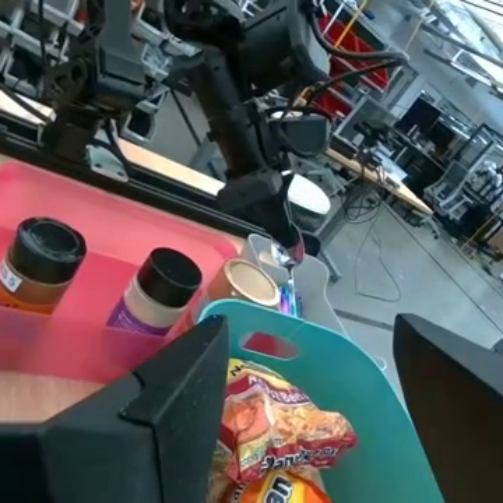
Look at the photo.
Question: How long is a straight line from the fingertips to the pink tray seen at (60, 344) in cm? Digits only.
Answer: 27.0

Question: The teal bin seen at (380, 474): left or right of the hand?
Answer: right

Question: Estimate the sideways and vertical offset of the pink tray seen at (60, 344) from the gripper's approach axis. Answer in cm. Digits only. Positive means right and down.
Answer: (-15.9, 11.9)

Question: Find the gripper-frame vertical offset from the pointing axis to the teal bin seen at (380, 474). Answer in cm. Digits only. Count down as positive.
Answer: 22.7

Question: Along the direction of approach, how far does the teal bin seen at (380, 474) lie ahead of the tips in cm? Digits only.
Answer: 17.0

